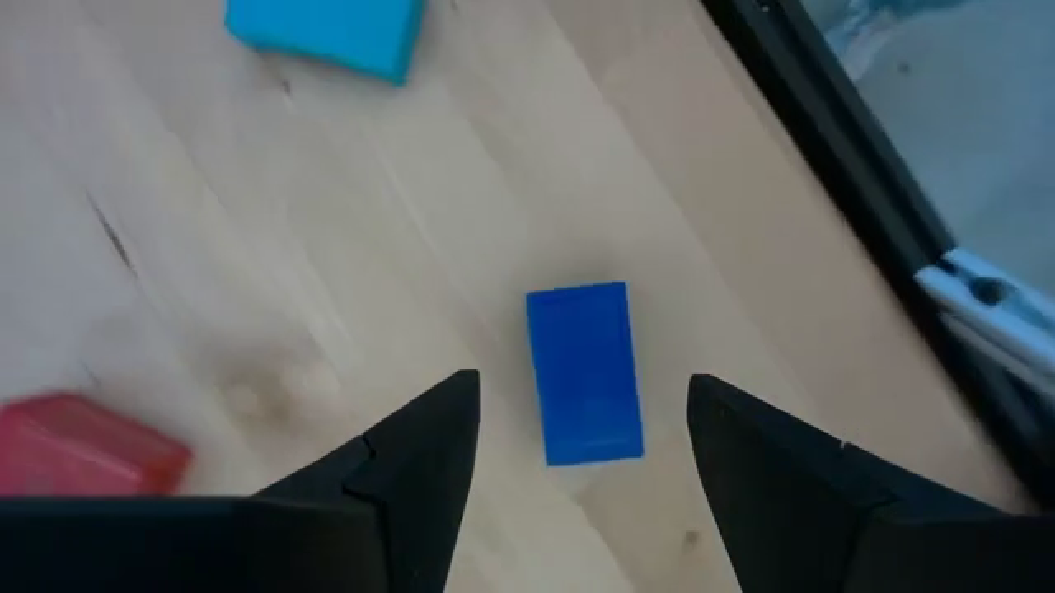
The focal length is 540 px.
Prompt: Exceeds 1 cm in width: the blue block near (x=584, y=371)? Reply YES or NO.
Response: YES

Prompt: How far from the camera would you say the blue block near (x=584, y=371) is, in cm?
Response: 18.5 cm

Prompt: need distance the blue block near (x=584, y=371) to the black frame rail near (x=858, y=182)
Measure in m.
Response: 0.122 m

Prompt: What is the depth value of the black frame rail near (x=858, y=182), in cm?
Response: 19.3 cm

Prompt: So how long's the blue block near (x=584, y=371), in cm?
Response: 6.3 cm

